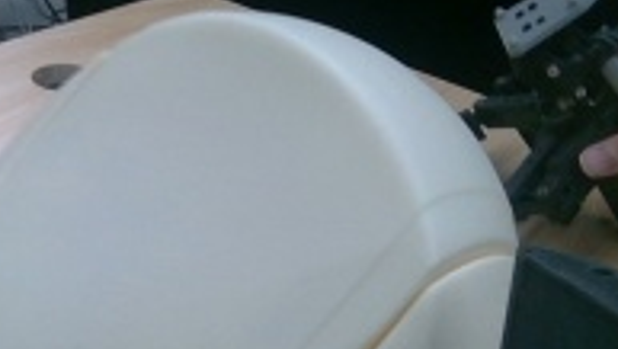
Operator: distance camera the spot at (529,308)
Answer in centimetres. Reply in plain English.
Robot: 9.8 cm or so.
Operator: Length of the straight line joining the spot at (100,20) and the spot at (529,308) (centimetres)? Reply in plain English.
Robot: Straight line: 61.3 cm.
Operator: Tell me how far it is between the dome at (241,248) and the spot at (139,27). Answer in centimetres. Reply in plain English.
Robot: Best guess: 55.7 cm.
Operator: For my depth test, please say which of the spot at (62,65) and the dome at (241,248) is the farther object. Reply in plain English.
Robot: I think the spot at (62,65).
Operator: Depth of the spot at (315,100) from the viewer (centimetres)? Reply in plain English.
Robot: Around 14.0 cm.
